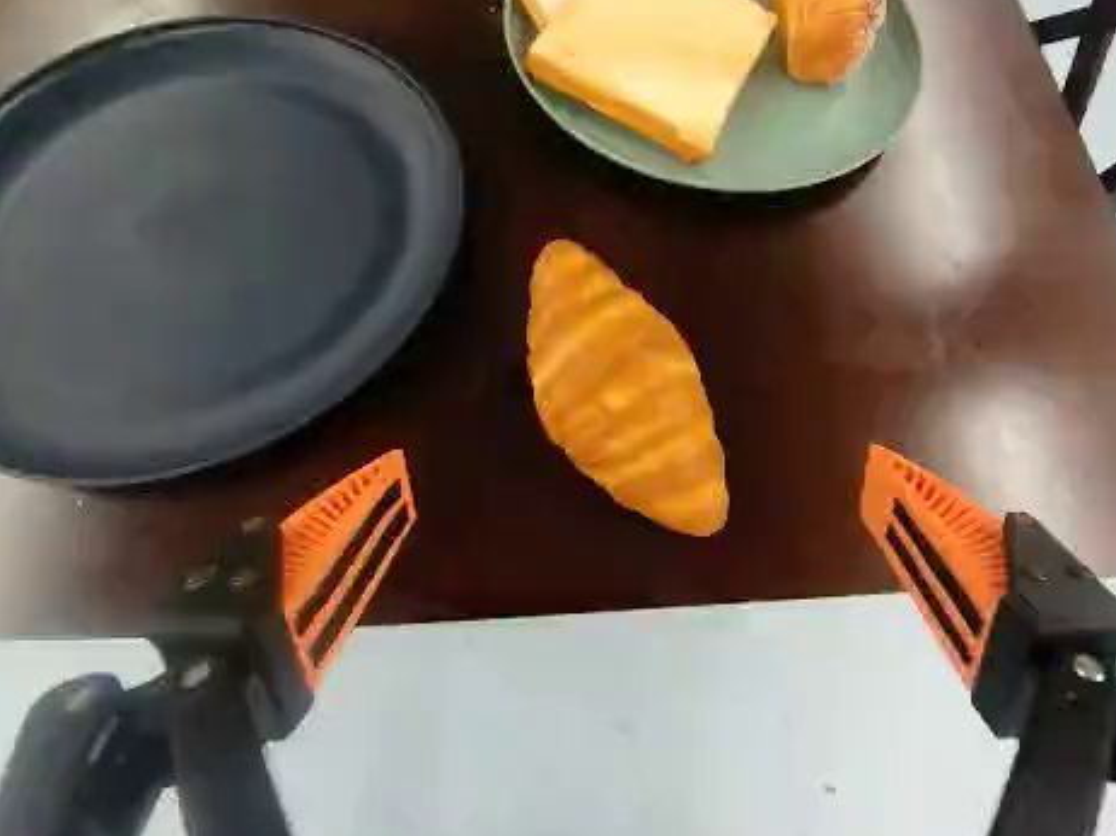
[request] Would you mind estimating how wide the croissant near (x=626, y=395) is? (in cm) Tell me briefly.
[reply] 6.6cm or so.
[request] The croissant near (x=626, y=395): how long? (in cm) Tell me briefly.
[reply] 11.9cm, roughly.
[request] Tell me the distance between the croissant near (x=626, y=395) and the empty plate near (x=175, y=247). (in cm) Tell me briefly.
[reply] Best guess: 22.8cm.
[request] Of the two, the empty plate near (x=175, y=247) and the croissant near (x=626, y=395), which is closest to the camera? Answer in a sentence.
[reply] It looks like the croissant is nearer.
